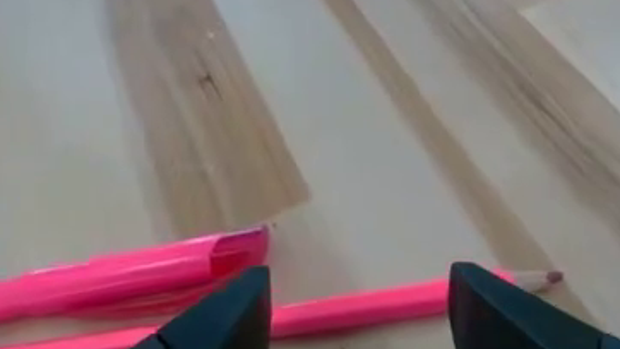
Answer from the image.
1. Compute the depth of the thin pink pencil at (358,307) in camera coordinates.
Options: 22.5 centimeters | 3.8 centimeters | 12.5 centimeters | 6.9 centimeters
12.5 centimeters
2. Compute the norm of the vector from the thin pink pencil at (358,307) to the pink pen at (17,288).
Options: 8.4 centimeters | 5.2 centimeters | 13.6 centimeters
8.4 centimeters
3. How far is the spot at (432,301) from me, looking through this camera?
Options: 6.3 centimeters | 12.4 centimeters
12.4 centimeters
4. Depth of the pink pen at (17,288) from the viewer?
Options: 28.1 centimeters | 13.6 centimeters
13.6 centimeters
5. What's the distance to the spot at (425,197) from the camera position?
Options: 14.6 centimeters | 4.6 centimeters | 8.2 centimeters | 26.0 centimeters
14.6 centimeters
6. What depth would a depth sensor at the camera report for the spot at (65,298)?
Options: 62.6 centimeters | 28.9 centimeters | 6.2 centimeters | 13.4 centimeters
13.4 centimeters
